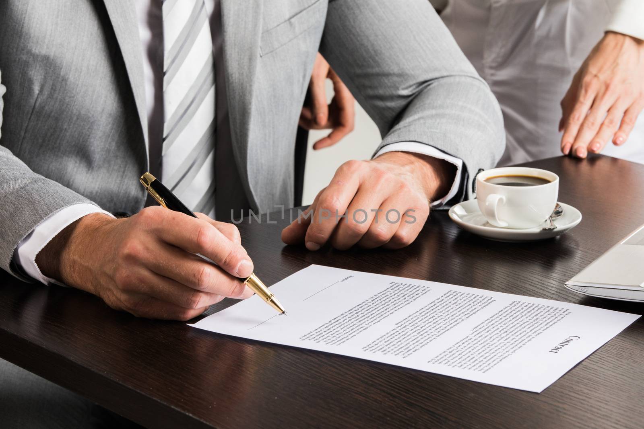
### To grasp the white coffee cup, what opening width is needed? Measure in cm.
7.8

### Please estimate the real-world length of the white saucer, taking its longest visible dimension. Measure in cm.
12.0

### In this picture, how far from the camera is the white contract document? Measure in cm.
78.2

